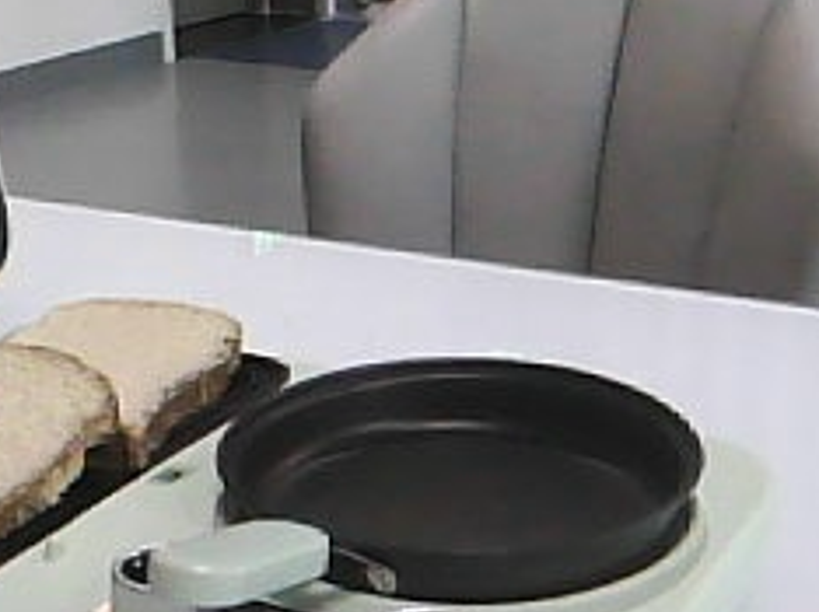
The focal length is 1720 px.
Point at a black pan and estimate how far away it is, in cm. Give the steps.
Location: (491, 477)
Endpoints: (225, 480), (694, 480)
Apparent size = 694 − 225 = 469 px
Real size ≈ 15.6 cm
Depth = focal length × real size / apparent size = 1720 × 15.6 / 469 = 57.2 cm
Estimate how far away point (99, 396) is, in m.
0.612
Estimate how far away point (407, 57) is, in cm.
149.5
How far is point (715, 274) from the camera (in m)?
1.388
